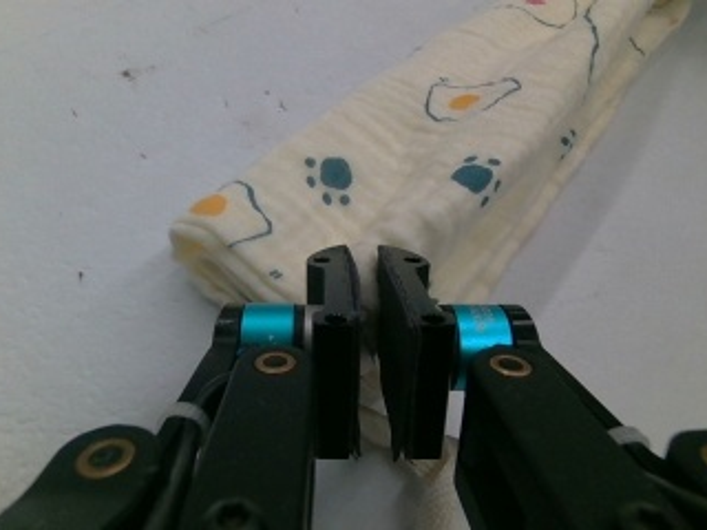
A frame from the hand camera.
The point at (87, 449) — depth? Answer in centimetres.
5.5
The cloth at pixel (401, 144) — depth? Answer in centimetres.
15.4
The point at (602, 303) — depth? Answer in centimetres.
15.7
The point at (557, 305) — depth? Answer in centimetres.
15.3
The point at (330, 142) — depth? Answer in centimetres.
14.3
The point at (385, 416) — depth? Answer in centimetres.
9.8
